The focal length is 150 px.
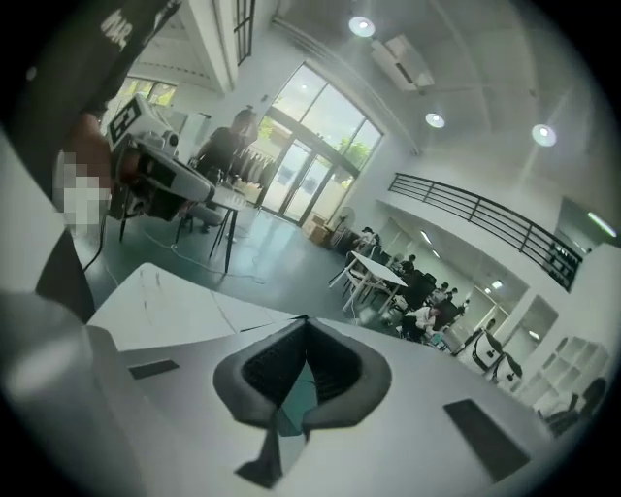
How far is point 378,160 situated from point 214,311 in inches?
224.60

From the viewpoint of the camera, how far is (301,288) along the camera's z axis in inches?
79.61

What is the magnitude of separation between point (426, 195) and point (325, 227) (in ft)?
11.050

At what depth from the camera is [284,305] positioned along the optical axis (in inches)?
62.28

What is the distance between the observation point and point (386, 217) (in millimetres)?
5704

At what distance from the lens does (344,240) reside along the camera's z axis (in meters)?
4.756

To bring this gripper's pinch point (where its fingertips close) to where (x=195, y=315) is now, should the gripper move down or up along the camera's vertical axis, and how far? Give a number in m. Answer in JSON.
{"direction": "down", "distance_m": 0.132}

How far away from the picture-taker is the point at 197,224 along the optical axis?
1.823 metres

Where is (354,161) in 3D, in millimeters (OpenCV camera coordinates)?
(1521, -2815, 4364)

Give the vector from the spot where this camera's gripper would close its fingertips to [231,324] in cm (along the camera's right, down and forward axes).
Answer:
(-21.1, 16.8, 25.4)

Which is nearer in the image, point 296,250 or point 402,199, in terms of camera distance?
point 296,250

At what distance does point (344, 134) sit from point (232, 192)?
413.0 centimetres

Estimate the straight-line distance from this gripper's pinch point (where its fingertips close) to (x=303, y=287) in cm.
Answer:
204.6

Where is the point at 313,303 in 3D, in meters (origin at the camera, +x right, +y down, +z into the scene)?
(0.069, 0.755, 1.879)

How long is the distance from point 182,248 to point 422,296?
4.307m

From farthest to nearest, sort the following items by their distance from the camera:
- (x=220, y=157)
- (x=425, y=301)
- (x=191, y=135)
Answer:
(x=425, y=301)
(x=191, y=135)
(x=220, y=157)

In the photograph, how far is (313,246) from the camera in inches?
157.25

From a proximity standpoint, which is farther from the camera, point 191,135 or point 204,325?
point 191,135

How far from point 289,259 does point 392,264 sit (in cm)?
625.9

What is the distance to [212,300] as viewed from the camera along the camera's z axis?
38.7cm

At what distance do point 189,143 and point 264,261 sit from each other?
2992mm

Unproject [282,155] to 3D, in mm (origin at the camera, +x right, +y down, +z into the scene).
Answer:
(-717, -2526, 3686)

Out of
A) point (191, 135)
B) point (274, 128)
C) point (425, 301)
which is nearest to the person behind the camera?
point (191, 135)

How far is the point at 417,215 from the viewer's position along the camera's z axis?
366.9 centimetres

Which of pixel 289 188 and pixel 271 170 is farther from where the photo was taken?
pixel 289 188

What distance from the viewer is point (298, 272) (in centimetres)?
239.2

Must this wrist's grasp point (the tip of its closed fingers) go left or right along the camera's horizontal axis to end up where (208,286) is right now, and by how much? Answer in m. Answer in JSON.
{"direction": "left", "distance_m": 0.935}
